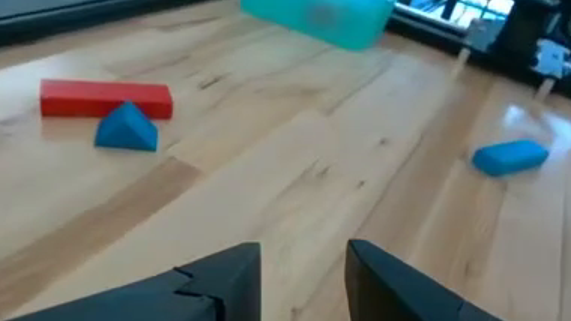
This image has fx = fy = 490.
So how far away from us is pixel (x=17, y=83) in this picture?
35.7 cm.
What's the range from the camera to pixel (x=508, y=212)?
36.9 cm.
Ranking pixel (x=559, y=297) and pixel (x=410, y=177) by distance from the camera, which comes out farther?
Pixel (x=410, y=177).
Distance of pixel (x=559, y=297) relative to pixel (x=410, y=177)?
12.6 cm.
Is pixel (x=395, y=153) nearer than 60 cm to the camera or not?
Yes.
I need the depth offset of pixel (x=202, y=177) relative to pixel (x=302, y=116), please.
-10.6 cm.
